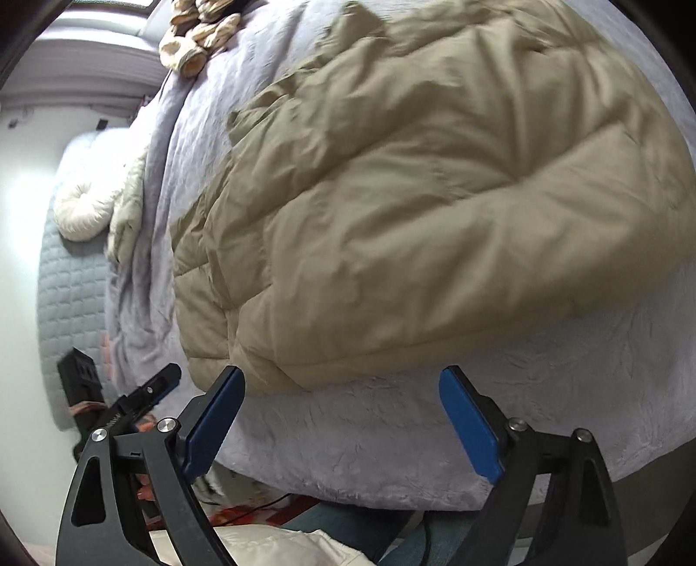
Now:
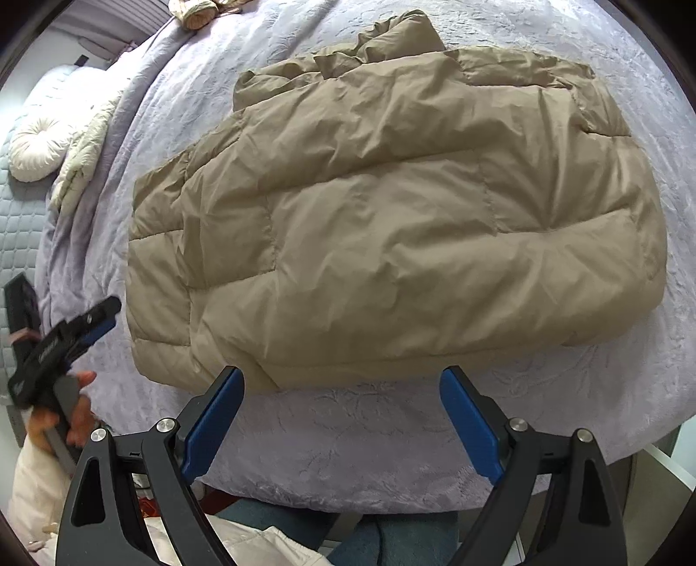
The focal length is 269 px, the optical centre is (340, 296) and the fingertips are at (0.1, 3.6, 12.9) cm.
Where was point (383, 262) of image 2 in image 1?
[340, 260]
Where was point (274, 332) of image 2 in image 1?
[276, 337]
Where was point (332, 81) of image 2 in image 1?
[289, 102]
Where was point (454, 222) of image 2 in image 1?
[401, 203]
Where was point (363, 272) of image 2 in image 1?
[326, 273]
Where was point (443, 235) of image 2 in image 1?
[394, 220]
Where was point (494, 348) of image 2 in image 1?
[477, 330]
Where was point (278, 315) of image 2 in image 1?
[275, 322]
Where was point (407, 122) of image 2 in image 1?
[342, 120]
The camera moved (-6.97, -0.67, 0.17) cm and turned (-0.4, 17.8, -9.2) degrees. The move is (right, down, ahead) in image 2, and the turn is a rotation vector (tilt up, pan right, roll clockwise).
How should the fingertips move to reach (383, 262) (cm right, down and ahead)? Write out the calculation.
In image 1: (340, 260)
Lens distortion: small
Corrected for the turn = (340, 260) rotated by (0.4, -17.8, 9.2) degrees = (260, 250)
Parallax in x = 260 - 383 = -123 px
Pixels from centre = 260 - 340 = -80 px
Depth = (focal length × move right - pixels from centre × move ahead) / parallax = (269 × (-6.97) - (-80) × 0.17) / (-123) = (-1874.93 - (-13.6)) / (-123) = -1861.33 / (-123) = 15.1 cm
Right of the camera = (x - centre x) × depth / focal length = (383 - 340) × 15.1 / 269 = 2.4 cm
Down from the camera = (y - centre y) × depth / focal length = (262 - 296) × 15.1 / 269 = -1.9 cm
From the fingertips = (right, down, depth) - fingertips = (2.4, -1.9, 15.1) - (0.1, 3.6, 12.9) = (2.3, -5.5, 2.2) cm
Between the fingers? no
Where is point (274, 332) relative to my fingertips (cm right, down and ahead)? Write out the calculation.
In image 1: (276, 337)
Lens distortion: small
Corrected for the turn = (276, 337) rotated by (0.4, -17.8, 9.2) degrees = (171, 321)
Parallax in x = 171 - 274 = -103 px
Pixels from centre = 171 - 340 = -169 px
Depth = (focal length × move right - pixels from centre × move ahead) / parallax = (269 × (-6.97) - (-169) × 0.17) / (-103) = (-1874.93 - (-28.73)) / (-103) = -1846.2 / (-103) = 17.9 cm
Right of the camera = (x - centre x) × depth / focal length = (274 - 340) × 17.9 / 269 = -4.4 cm
Down from the camera = (y - centre y) × depth / focal length = (332 - 296) × 17.9 / 269 = 2.4 cm
From the fingertips = (right, down, depth) - fingertips = (-4.4, 2.4, 17.9) - (0.1, 3.6, 12.9) = (-4.5, -1.2, 5.0) cm
Between the fingers? no
